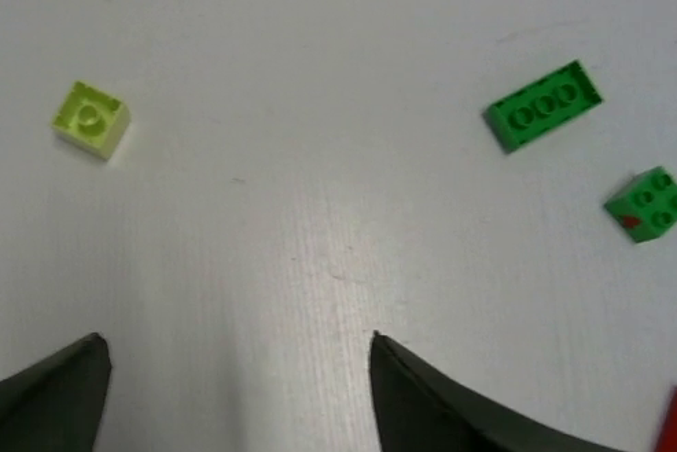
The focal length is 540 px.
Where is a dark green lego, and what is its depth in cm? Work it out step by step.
Pixel: (560, 95)
Edge pixels: (495, 131), (589, 81)
Size in pixels = sqrt((589 - 495)^2 + (131 - 81)^2) = 106 px
Actual size: about 6.8 cm
Depth = focal length * actual size / size in pixels = 540 * 6.8 / 106 = 34.6 cm
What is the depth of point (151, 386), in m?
0.309
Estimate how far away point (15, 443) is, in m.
0.093
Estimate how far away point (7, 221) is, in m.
0.317
